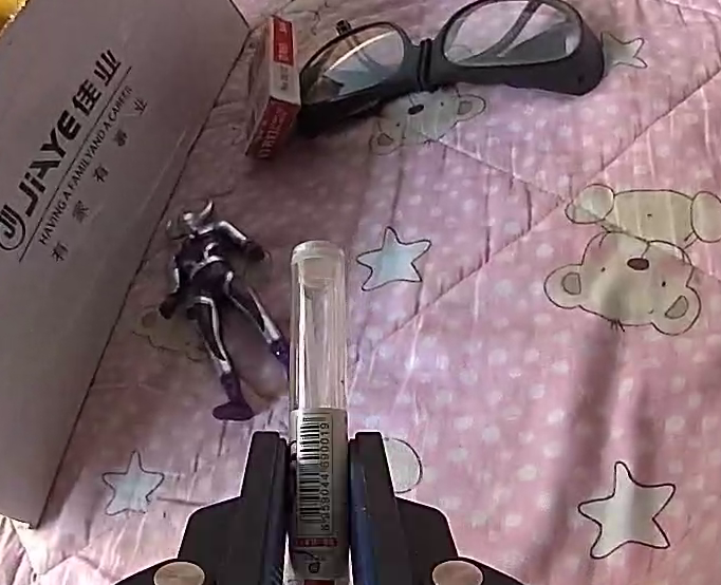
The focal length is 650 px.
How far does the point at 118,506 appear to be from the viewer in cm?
23.2

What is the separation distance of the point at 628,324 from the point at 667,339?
0.014 meters

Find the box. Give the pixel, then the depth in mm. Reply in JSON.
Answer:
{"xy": [60, 200], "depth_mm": 251}

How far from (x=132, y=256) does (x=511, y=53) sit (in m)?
0.193

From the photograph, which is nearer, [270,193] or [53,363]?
[53,363]

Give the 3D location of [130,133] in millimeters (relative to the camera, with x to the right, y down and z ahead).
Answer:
(-107, -75, 285)

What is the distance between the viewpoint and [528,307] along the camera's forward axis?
21.0 cm

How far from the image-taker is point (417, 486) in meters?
0.195

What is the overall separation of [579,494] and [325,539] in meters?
0.096

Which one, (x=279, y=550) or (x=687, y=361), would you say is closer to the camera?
(x=279, y=550)

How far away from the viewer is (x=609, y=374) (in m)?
0.187

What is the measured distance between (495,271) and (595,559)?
0.336 ft

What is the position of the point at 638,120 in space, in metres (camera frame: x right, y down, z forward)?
(0.107, -0.065, 0.228)

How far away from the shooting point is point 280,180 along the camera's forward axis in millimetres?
290

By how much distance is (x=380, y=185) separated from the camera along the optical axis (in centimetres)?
26.4

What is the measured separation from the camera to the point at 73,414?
0.858 ft

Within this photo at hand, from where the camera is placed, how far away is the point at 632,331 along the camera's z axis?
0.627 ft

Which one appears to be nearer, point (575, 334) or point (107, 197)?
point (575, 334)

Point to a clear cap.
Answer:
[315, 369]
